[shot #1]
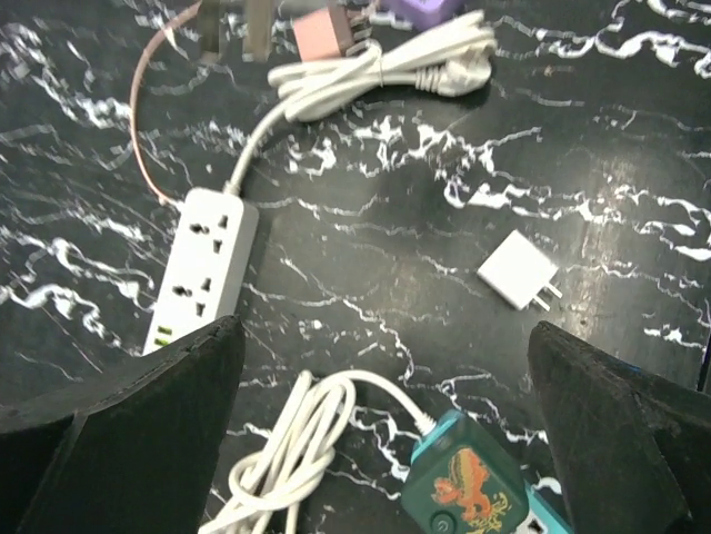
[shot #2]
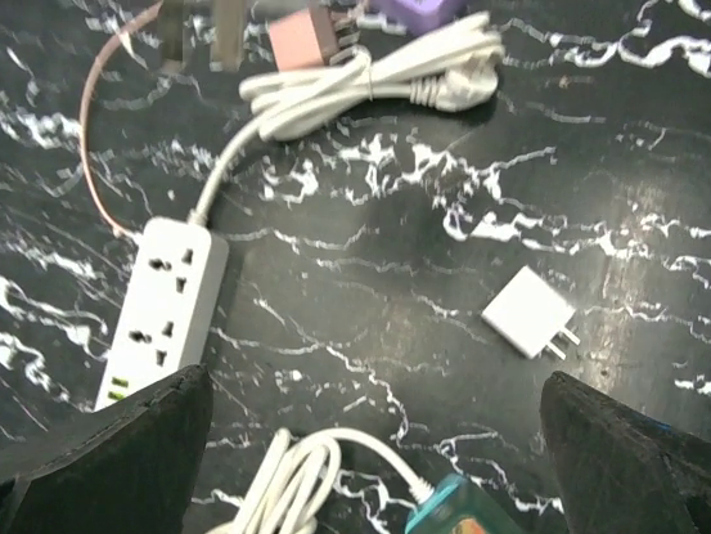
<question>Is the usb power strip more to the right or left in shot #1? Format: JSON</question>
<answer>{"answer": "left"}</answer>
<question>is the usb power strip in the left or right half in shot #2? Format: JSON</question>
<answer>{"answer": "left"}</answer>
